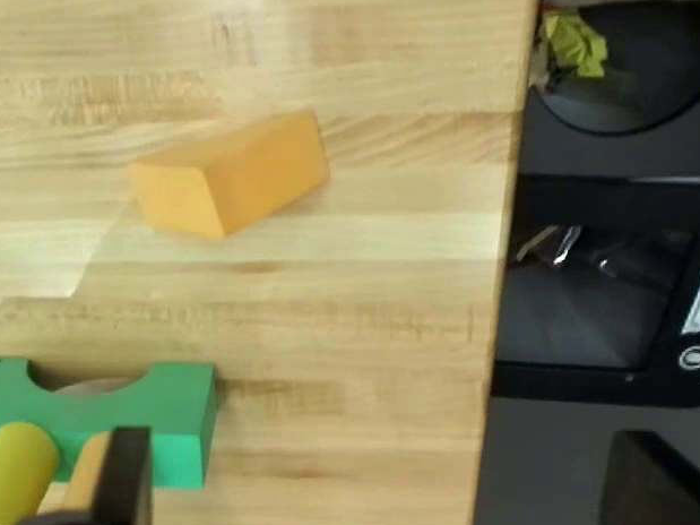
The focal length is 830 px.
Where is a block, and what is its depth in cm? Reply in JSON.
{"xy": [209, 184], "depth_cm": 39.4}
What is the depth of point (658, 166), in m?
0.873
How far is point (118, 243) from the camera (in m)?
0.472
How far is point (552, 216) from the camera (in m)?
0.915
